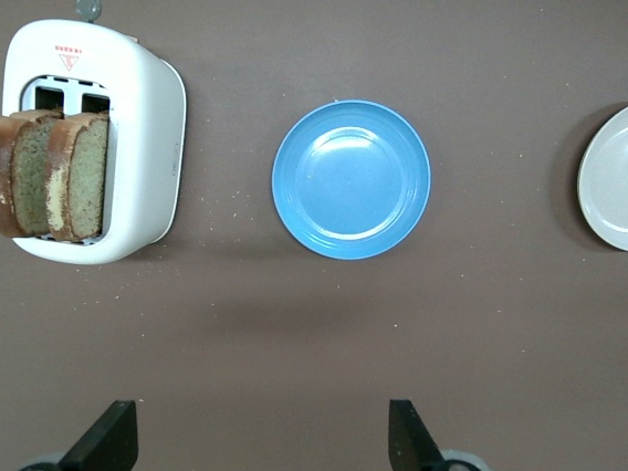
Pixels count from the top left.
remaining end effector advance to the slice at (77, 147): 7.0 in
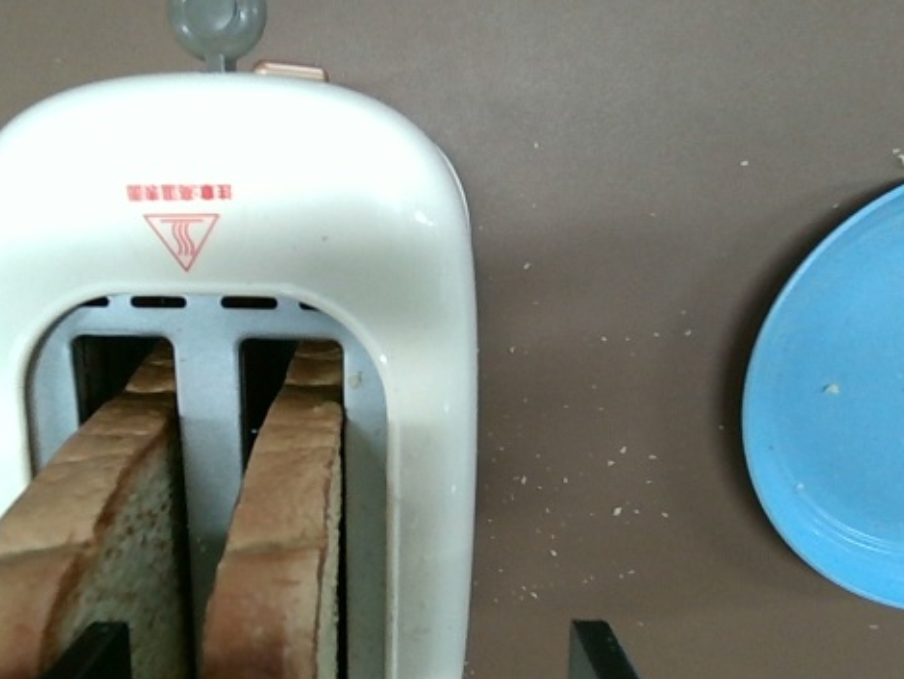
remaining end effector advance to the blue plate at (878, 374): 6.5 in
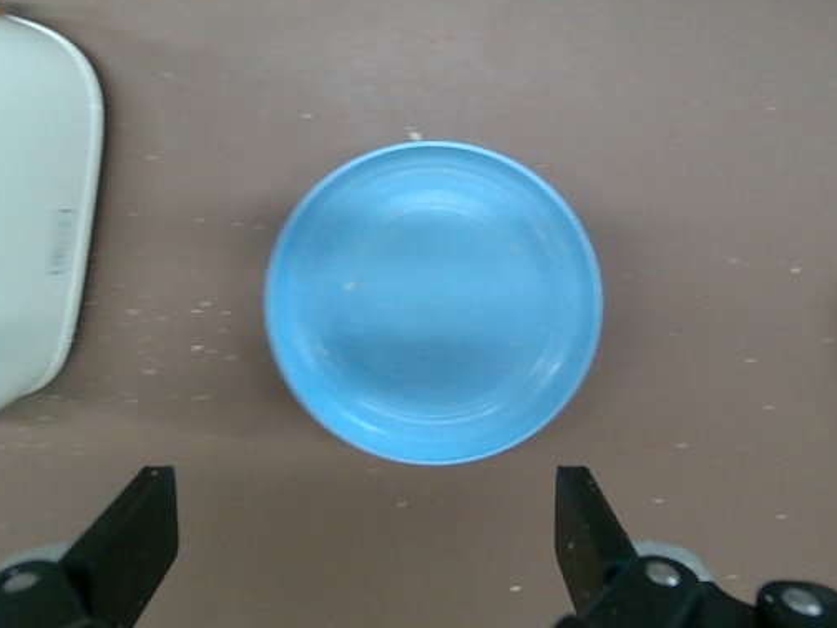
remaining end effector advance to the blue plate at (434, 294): 9.3 in
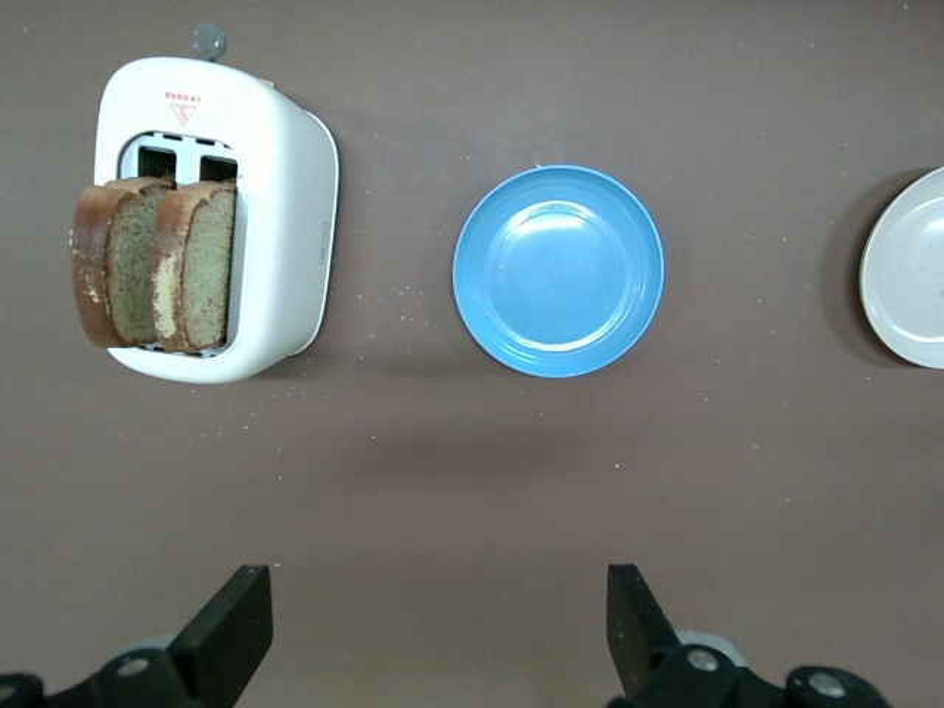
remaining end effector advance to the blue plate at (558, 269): 15.8 in
